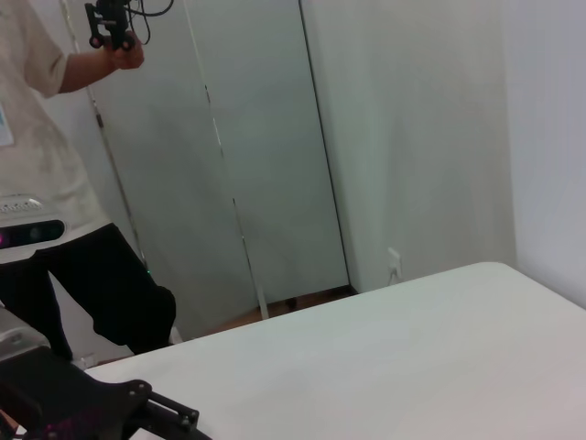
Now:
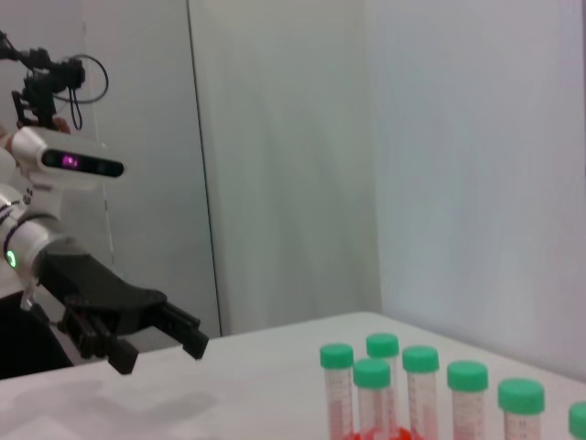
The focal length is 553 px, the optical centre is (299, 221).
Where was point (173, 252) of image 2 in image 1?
[281, 144]
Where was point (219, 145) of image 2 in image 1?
[320, 20]
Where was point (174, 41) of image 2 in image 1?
out of view
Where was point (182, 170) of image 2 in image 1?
[283, 52]
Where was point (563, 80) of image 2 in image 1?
out of view
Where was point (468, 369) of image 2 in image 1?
out of view
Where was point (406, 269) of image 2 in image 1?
[551, 223]
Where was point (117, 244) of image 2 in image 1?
[224, 139]
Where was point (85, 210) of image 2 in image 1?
[188, 105]
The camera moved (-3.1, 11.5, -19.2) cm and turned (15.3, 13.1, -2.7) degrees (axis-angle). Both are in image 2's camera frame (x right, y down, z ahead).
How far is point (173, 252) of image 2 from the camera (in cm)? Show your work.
In image 1: (281, 144)
Lens distortion: small
Without the rotation = (281, 144) rotated by (-15.3, -13.1, 2.7) degrees = (151, 289)
Parallax in y = 289 - 252 = 37 px
Pixels from centre = 289 - 221 = 68 px
Depth = (focal length · move down - pixels from centre · move ahead) / parallax = (553 · 11.5 - 68 · (-19.2)) / 37 = (6359.5 - (-1305.6)) / 37 = 7665.1 / 37 = 207.2 cm
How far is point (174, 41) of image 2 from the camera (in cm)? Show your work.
In image 1: out of view, so can't triangulate
Depth by eye ≈ 192.2 cm
